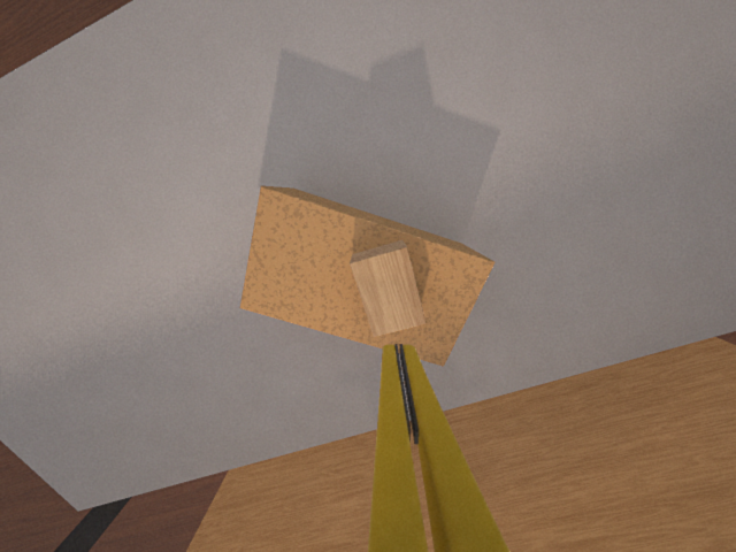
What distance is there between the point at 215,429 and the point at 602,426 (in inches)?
27.85

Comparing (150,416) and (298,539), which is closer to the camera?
(150,416)

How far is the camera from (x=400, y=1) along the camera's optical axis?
0.216 m

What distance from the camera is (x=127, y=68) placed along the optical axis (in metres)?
0.235

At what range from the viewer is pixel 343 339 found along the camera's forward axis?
32.1cm

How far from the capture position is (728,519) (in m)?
0.347

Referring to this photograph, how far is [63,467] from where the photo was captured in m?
0.404

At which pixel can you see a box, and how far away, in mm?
[322, 281], 209 mm

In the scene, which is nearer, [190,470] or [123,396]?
[123,396]

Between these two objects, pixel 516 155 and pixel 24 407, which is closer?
pixel 516 155

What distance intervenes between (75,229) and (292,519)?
0.670 m

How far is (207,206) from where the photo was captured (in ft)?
0.894

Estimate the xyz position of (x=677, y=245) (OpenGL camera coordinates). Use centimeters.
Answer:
(33.9, 3.3, -27.5)

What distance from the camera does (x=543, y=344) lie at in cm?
31.7

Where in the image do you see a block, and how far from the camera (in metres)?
[388, 288], 0.180 metres

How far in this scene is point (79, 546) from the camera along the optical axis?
1005mm

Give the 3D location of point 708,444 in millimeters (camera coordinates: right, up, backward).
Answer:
(571, -282, -422)

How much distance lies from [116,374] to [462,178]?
0.507 m

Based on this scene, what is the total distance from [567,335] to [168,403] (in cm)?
54.4
